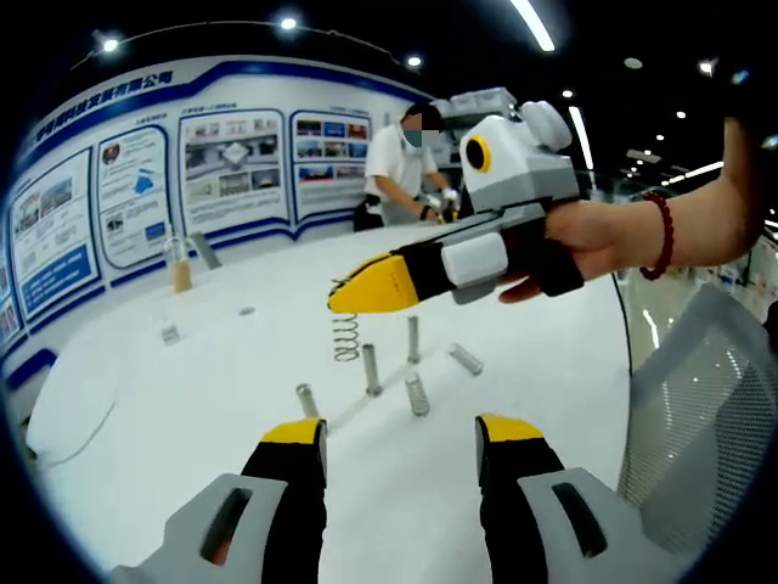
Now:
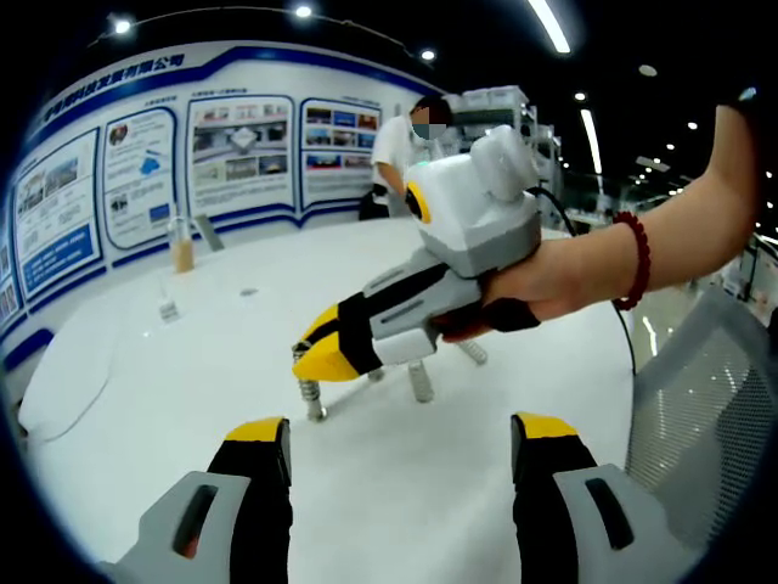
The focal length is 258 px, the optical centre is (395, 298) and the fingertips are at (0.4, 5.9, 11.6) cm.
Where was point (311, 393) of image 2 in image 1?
[310, 413]
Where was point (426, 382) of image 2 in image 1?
[422, 396]
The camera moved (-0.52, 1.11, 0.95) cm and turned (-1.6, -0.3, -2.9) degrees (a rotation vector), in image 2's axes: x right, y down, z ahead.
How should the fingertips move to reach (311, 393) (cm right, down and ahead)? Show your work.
In image 1: (310, 413)
Lens distortion: too large to triangulate
Depth by eye ≈ 18.5 cm
Right of the camera ≈ -6.6 cm
Down from the camera ≈ 7.5 cm
From the fingertips = (right, down, depth) − fingertips = (-6.6, 7.5, 18.5) − (0.4, 5.9, 11.6) = (-7.0, 1.6, 6.9) cm
Would the fingertips close on that exact spot? no
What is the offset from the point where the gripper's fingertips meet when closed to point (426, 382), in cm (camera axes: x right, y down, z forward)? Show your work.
In image 1: (422, 396)
Lens distortion: small
Corrected for the turn = (422, 396) rotated by (1.6, 0.3, 2.9) degrees = (418, 389)
Shift in x = 418 − 426 = -8 px, too small to triangulate
Depth by eye ≈ 23.7 cm
Right of the camera ≈ 2.9 cm
Down from the camera ≈ 8.1 cm
From the fingertips = (right, down, depth) − fingertips = (2.9, 8.1, 23.7) − (0.4, 5.9, 11.6) = (2.5, 2.2, 12.1) cm
Would the fingertips close on that exact spot? no
